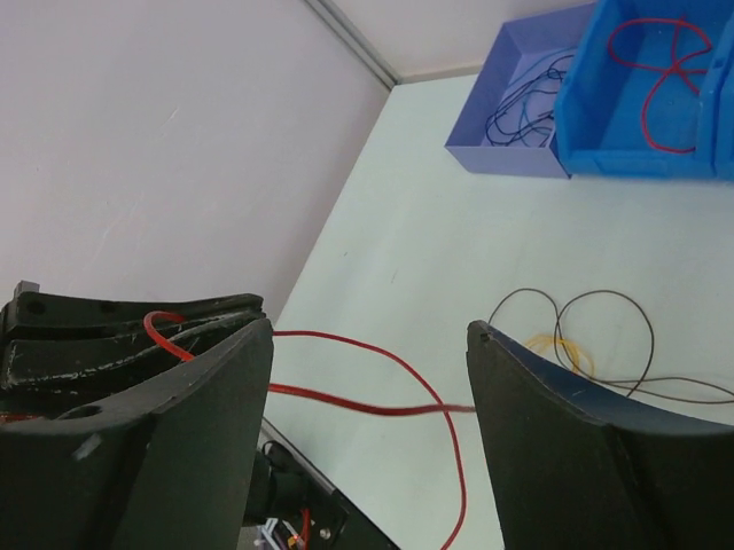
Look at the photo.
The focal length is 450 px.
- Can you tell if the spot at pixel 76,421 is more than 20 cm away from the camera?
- No.
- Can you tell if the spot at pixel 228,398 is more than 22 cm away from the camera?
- No.
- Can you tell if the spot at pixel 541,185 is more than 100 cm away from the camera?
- No.
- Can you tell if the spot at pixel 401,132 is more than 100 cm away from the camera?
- No.
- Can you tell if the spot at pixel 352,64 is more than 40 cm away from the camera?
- Yes.
